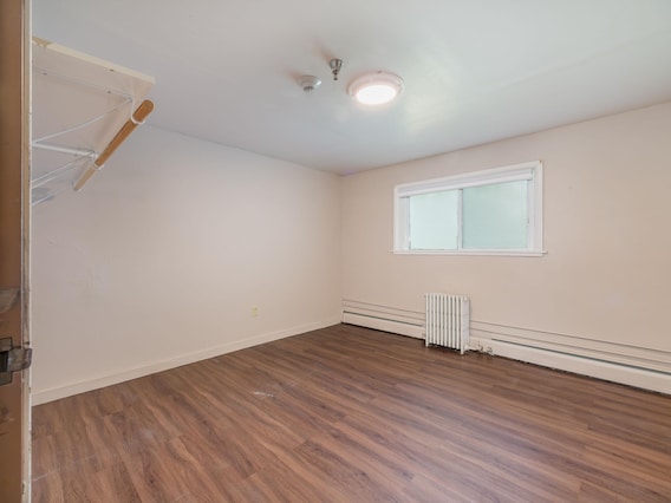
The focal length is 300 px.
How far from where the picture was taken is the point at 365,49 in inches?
70.1

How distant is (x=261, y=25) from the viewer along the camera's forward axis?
1599 mm

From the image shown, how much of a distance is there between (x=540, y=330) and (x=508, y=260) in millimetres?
748

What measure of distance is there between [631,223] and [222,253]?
3.87 m

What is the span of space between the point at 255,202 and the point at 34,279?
2093 millimetres

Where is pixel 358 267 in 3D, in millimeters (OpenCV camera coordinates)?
(347, 246, 4686)

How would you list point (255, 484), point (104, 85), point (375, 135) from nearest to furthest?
point (104, 85) → point (255, 484) → point (375, 135)

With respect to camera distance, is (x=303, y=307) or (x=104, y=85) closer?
(x=104, y=85)

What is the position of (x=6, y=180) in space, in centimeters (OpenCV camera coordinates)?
(-50, -11, 46)

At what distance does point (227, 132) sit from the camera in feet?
9.90

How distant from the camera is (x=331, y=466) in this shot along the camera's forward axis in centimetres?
166

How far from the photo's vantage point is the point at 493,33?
1.69m

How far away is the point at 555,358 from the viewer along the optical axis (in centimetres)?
297

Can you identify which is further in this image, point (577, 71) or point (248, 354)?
point (248, 354)

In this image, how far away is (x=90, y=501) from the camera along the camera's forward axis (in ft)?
4.68

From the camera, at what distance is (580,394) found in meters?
2.46

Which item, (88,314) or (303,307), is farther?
(303,307)

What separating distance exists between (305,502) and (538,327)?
9.04ft

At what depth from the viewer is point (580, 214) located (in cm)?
287

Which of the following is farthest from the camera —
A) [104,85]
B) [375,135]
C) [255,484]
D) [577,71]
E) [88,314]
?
[375,135]

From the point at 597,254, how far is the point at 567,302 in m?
0.51

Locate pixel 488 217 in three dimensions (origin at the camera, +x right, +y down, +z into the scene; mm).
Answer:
(1758, -388, 3540)

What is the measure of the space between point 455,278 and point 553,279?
38.0 inches
